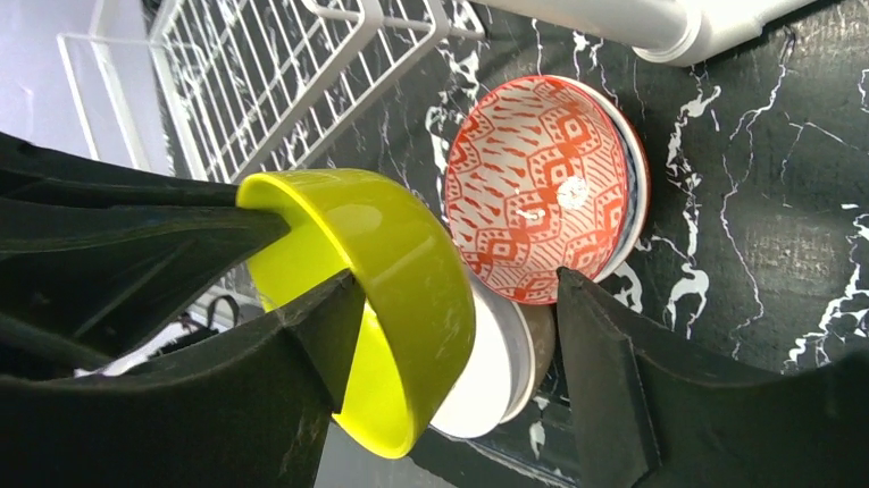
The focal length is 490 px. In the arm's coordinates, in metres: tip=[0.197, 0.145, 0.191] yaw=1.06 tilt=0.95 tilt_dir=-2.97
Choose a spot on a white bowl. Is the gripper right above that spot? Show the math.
White bowl: pixel (633, 224)
Spot straight below the gripper: (627, 220)
Offset right in the picture ≈ 0.003 m
Offset up in the picture ≈ -0.002 m
Picture right, in the arm's axes = (cos(yaw), sin(yaw)) = (cos(1.06), sin(1.06)) = (0.489, 0.872)
Picture up, in the arm's axes = (-sin(yaw), cos(yaw)) = (-0.872, 0.489)
Move = offset right * picture right + offset up * picture up = 0.003 * (0.489, 0.872) + (-0.002) * (-0.872, 0.489) = (0.003, 0.002) m
New position = tip + move = (0.197, 0.145) + (0.003, 0.002) = (0.200, 0.147) m
Distance to move = sqrt(0.003^2 + 0.002^2) = 0.004 m
Lined up (within 0.02 m)? 0.004 < 0.02, so yes
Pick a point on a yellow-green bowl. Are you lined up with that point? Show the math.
Yellow-green bowl: pixel (366, 229)
Spot straight below the gripper: (627, 220)
Offset right in the picture ≈ -0.019 m
Offset up in the picture ≈ 0.016 m
Picture right, in the arm's axes = (cos(yaw), sin(yaw)) = (cos(1.06), sin(1.06)) = (0.489, 0.872)
Picture up, in the arm's axes = (-sin(yaw), cos(yaw)) = (-0.872, 0.489)
Move = offset right * picture right + offset up * picture up = -0.019 * (0.489, 0.872) + 0.016 * (-0.872, 0.489) = (-0.023, -0.009) m
New position = tip + move = (0.197, 0.145) + (-0.023, -0.009) = (0.174, 0.136) m
Distance to move = sqrt((-0.023)^2 + (-0.009)^2) = 0.025 m
Lined up (within 0.02 m)? 0.025 >= 0.02, so no
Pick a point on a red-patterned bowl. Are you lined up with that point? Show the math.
Red-patterned bowl: pixel (536, 199)
Spot straight below the gripper: (627, 220)
Offset right in the picture ≈ -0.071 m
Offset up in the picture ≈ 0.000 m
Picture right, in the arm's axes = (cos(yaw), sin(yaw)) = (cos(1.06), sin(1.06)) = (0.489, 0.872)
Picture up, in the arm's axes = (-sin(yaw), cos(yaw)) = (-0.872, 0.489)
Move = offset right * picture right + offset up * picture up = -0.071 * (0.489, 0.872) + 0.000 * (-0.872, 0.489) = (-0.035, -0.062) m
New position = tip + move = (0.197, 0.145) + (-0.035, -0.062) = (0.162, 0.083) m
Distance to move = sqrt((-0.035)^2 + (-0.062)^2) = 0.071 m
Lined up (within 0.02 m)? 0.071 >= 0.02, so no
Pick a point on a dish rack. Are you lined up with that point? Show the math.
Dish rack: pixel (285, 36)
Spot straight below the gripper: (627, 220)
Offset right in the picture ≈ -0.385 m
Offset up in the picture ≈ 0.133 m
Picture right, in the arm's axes = (cos(yaw), sin(yaw)) = (cos(1.06), sin(1.06)) = (0.489, 0.872)
Picture up, in the arm's axes = (-sin(yaw), cos(yaw)) = (-0.872, 0.489)
Move = offset right * picture right + offset up * picture up = -0.385 * (0.489, 0.872) + 0.133 * (-0.872, 0.489) = (-0.304, -0.271) m
New position = tip + move = (0.197, 0.145) + (-0.304, -0.271) = (-0.107, -0.126) m
Distance to move = sqrt((-0.304)^2 + (-0.271)^2) = 0.407 m
Lined up (within 0.02 m)? 0.407 >= 0.02, so no
